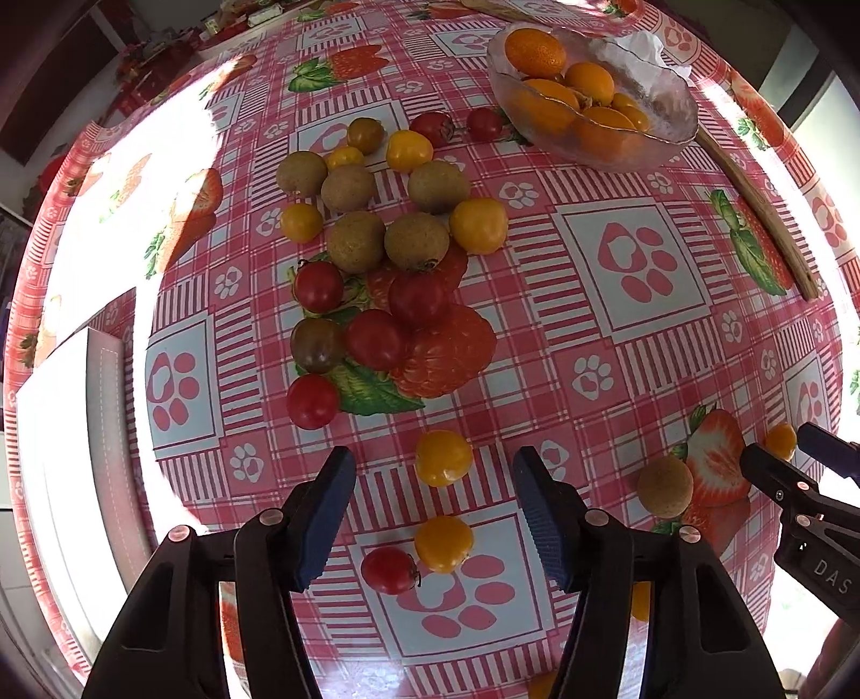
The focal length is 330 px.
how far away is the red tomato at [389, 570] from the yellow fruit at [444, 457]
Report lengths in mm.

48 mm.

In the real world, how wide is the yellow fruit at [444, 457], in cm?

2.0 cm.

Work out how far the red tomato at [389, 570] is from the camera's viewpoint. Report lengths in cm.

10.4 cm.

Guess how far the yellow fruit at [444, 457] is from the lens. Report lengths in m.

0.110 m.

